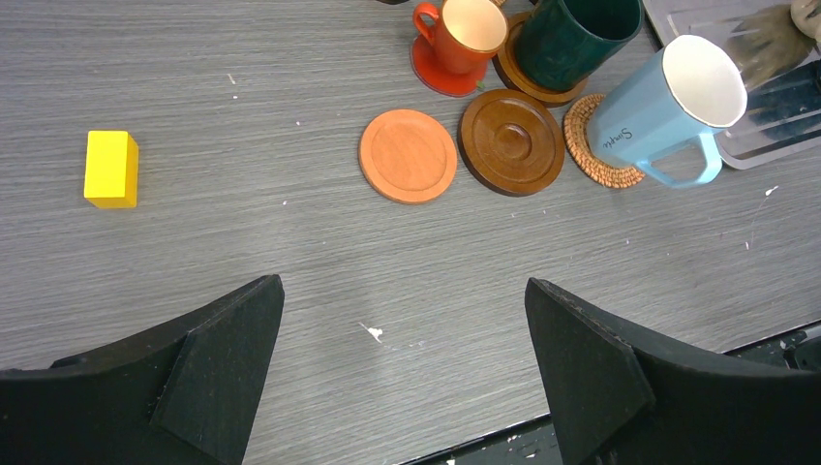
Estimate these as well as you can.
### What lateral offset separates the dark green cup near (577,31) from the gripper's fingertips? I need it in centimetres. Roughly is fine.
Close to 15 centimetres right.

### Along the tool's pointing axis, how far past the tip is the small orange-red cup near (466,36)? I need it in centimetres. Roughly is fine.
About 28 centimetres.

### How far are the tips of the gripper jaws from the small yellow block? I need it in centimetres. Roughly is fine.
Around 25 centimetres to the small yellow block.

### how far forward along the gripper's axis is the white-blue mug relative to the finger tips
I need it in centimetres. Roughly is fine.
The white-blue mug: 20 centimetres.

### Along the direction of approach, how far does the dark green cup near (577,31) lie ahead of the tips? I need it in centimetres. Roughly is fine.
About 27 centimetres.

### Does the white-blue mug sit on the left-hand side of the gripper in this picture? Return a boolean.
false

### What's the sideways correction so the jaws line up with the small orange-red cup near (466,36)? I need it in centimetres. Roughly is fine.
My estimate is 5 centimetres right.

